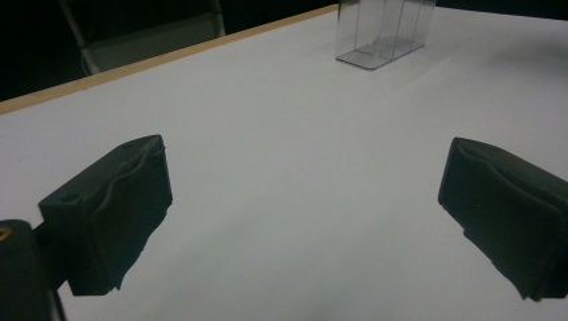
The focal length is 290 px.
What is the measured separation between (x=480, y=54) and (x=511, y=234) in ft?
1.338

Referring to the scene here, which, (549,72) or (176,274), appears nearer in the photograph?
(176,274)

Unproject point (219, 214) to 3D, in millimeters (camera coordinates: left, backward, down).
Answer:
(44, -195, 36)

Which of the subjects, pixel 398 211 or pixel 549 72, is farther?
pixel 549 72

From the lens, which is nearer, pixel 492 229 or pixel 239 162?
pixel 492 229

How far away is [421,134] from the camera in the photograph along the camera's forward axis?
9.96 inches

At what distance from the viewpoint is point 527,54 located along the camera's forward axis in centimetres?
37.6

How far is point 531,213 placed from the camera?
2.45 inches

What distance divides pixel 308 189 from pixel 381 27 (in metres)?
0.221

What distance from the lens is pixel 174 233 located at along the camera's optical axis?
0.185 m

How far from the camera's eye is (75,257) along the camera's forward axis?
0.197ft

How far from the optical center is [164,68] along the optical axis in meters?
0.387

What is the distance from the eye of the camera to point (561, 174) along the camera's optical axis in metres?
0.209

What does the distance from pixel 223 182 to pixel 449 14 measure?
548mm

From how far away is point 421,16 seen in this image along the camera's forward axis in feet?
1.188

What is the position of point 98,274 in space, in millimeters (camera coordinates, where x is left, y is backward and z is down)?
(40, -62, 25)
